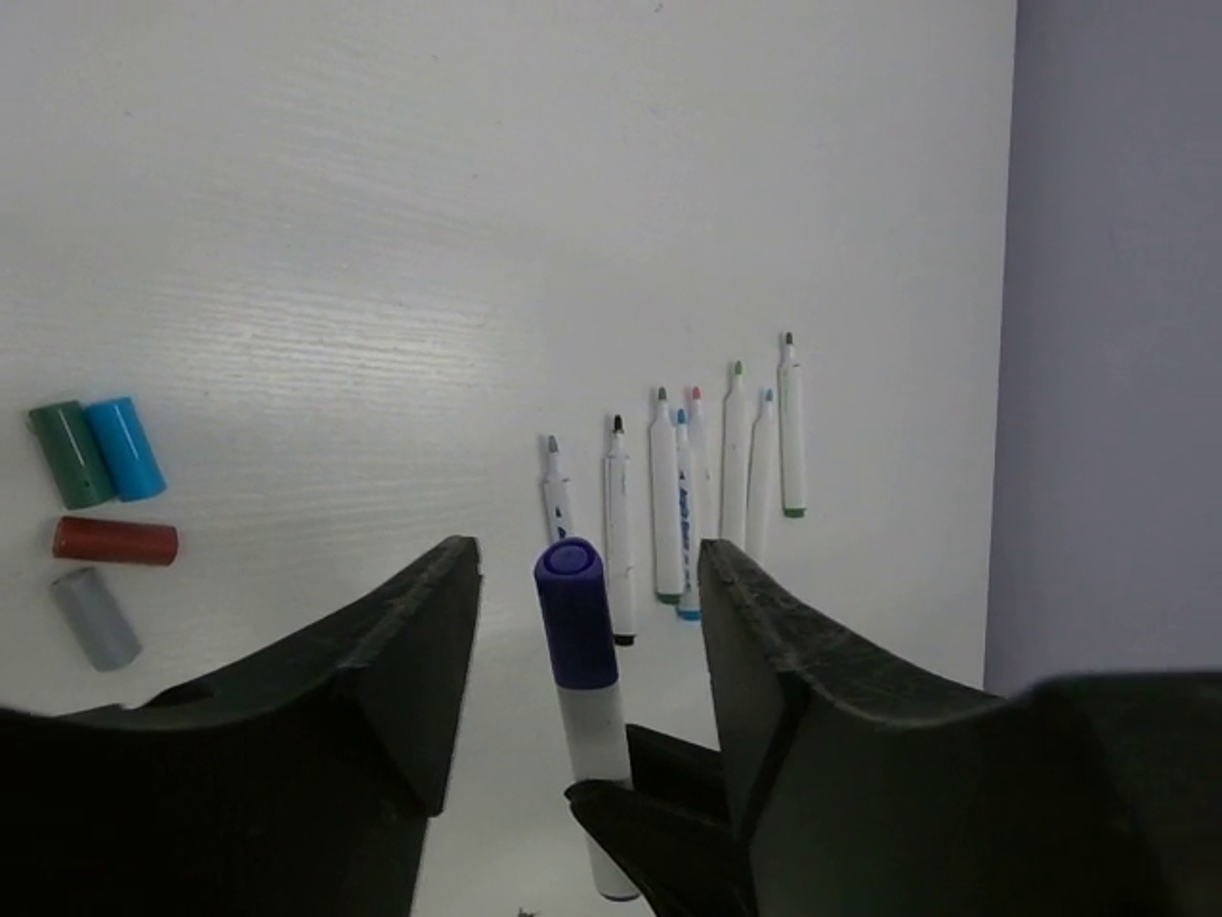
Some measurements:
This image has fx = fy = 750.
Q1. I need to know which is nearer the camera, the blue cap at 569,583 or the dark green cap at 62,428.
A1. the blue cap

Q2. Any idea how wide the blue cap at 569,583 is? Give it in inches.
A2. 0.5 in

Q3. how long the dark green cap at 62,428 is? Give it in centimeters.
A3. 2.9 cm

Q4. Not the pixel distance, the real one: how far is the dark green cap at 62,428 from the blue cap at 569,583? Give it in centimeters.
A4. 16.5 cm

